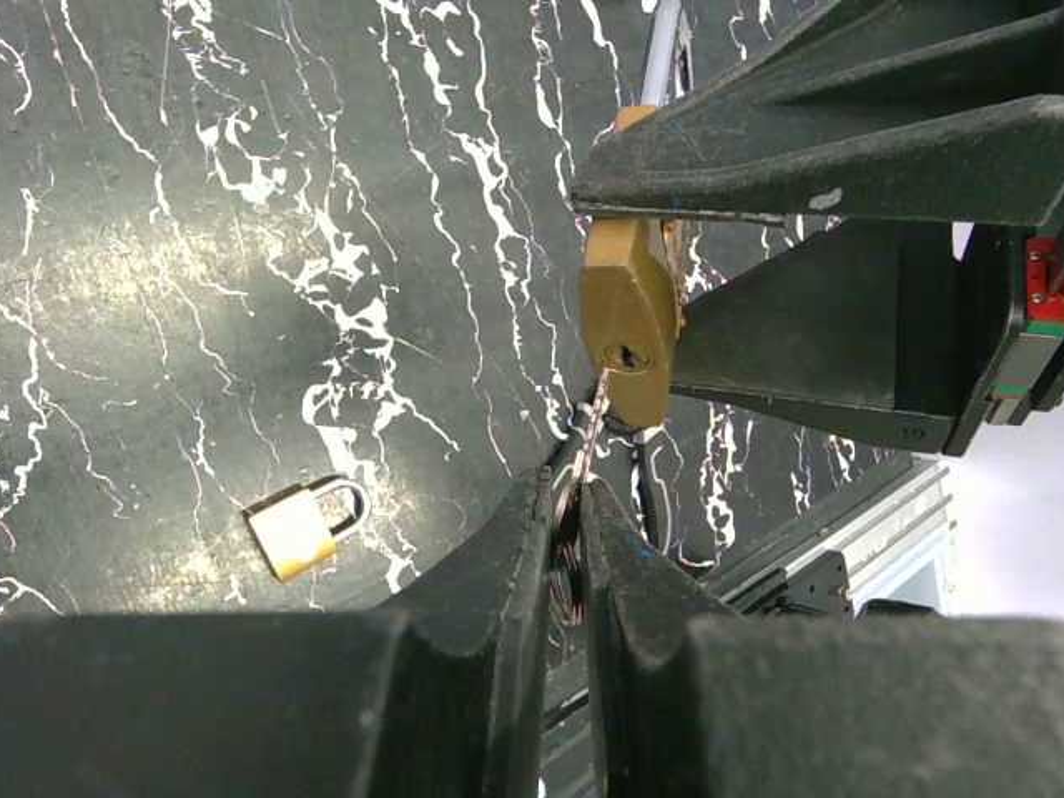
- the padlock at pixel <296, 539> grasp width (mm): 39
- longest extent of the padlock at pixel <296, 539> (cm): 5.7
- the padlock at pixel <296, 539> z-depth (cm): 35.2
